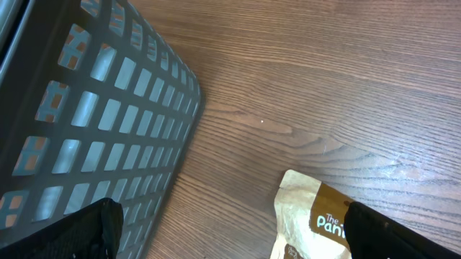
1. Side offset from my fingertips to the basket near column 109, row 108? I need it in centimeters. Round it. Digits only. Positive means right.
-10
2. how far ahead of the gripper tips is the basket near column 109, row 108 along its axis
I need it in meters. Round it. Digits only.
0.10
